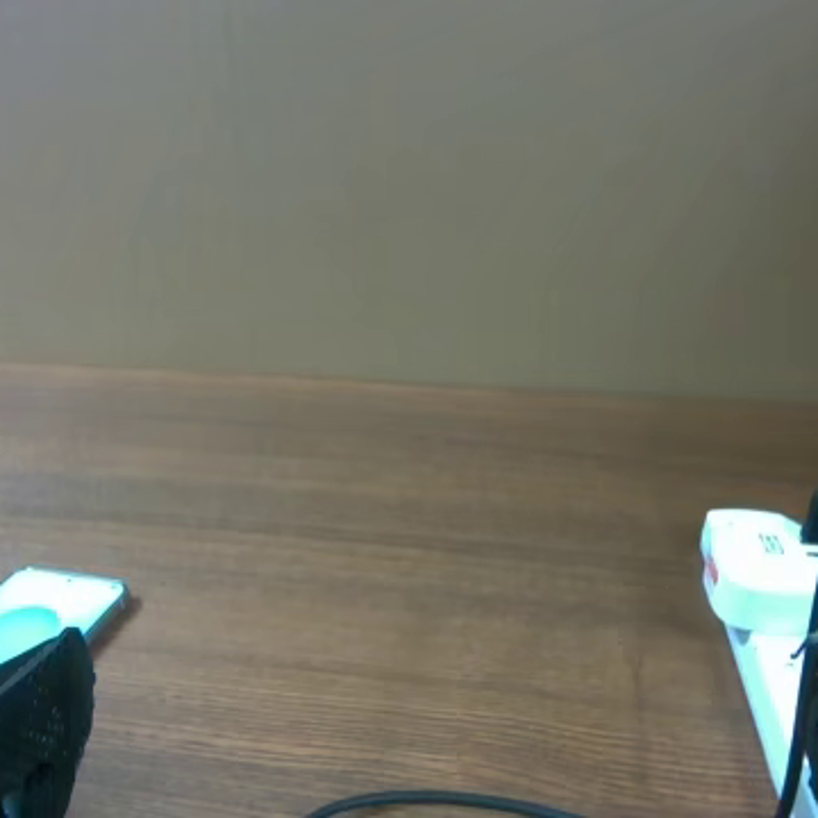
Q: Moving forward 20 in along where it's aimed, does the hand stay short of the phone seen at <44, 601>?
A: no
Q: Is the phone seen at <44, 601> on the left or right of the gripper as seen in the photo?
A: left
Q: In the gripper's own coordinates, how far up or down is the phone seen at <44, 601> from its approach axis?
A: down by 6.8 in
